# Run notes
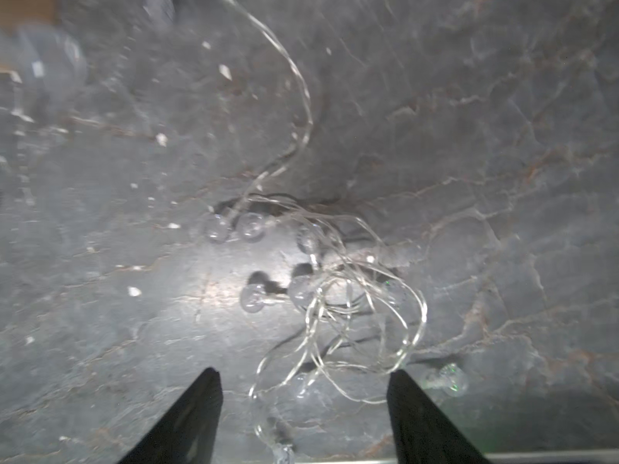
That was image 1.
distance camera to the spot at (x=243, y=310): 7 inches
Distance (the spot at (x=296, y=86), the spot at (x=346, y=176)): 2 inches
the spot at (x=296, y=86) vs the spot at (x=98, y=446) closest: The spot at (x=296, y=86)
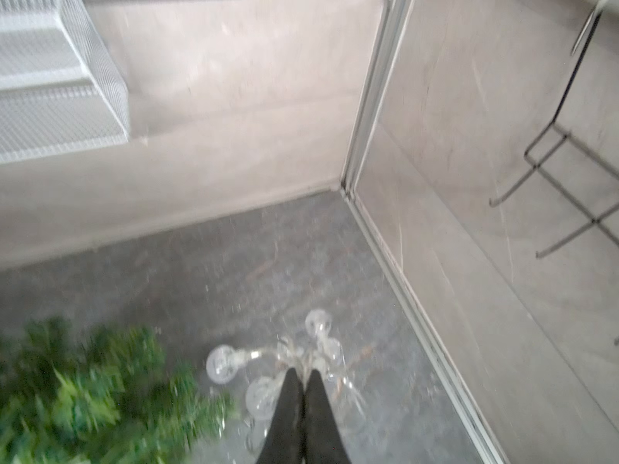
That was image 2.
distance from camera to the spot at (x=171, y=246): 23 inches
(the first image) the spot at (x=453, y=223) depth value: 6 inches
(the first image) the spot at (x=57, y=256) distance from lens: 7 inches
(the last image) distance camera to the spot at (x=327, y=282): 22 inches
